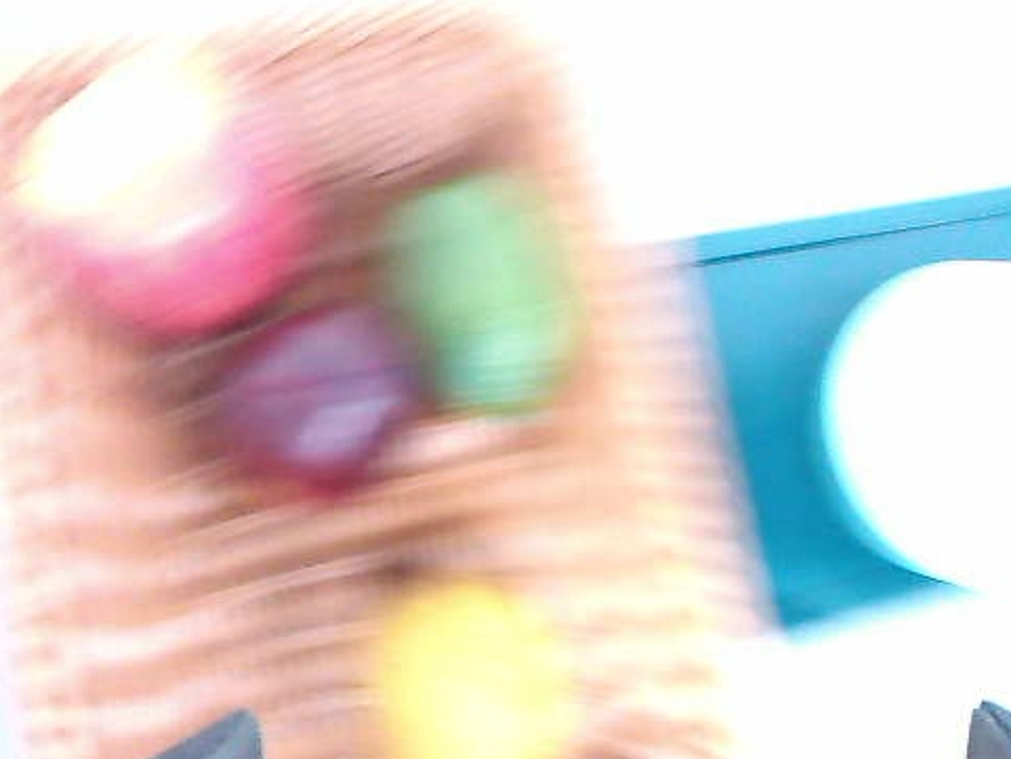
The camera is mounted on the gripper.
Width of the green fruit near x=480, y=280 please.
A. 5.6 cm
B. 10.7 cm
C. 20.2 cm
A.
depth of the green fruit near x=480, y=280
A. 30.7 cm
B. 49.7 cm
A.
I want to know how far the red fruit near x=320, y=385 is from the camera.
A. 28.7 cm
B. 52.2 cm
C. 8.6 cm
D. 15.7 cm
A.
